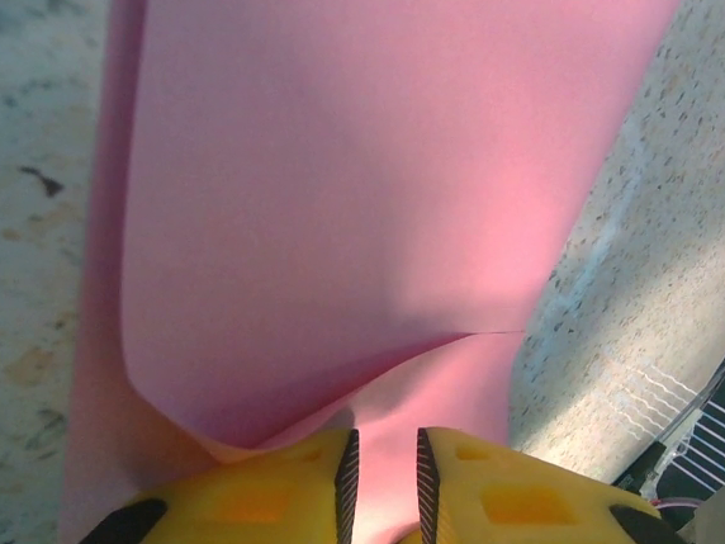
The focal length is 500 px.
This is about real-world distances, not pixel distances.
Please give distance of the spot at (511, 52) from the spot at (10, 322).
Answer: 7.1 cm
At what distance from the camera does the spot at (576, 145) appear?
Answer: 9.7 cm
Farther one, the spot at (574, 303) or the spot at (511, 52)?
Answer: the spot at (574, 303)
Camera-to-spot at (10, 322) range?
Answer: 4.6 cm
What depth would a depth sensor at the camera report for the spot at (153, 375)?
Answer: 5.9 cm
